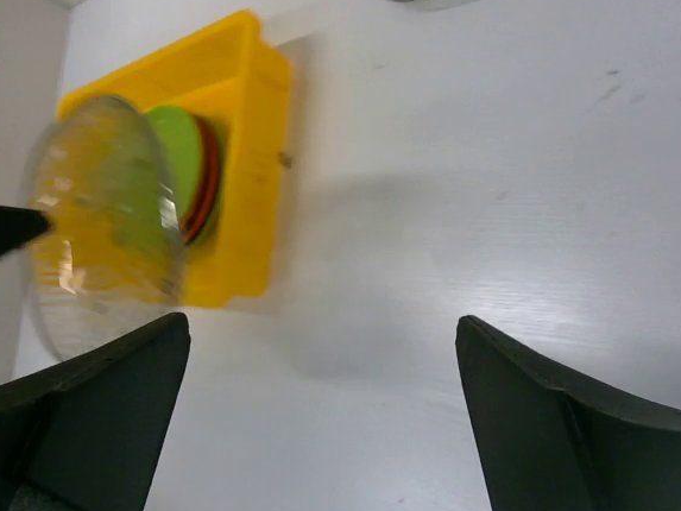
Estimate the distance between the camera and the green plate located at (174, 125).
44.4 cm
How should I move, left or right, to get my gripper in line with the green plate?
left
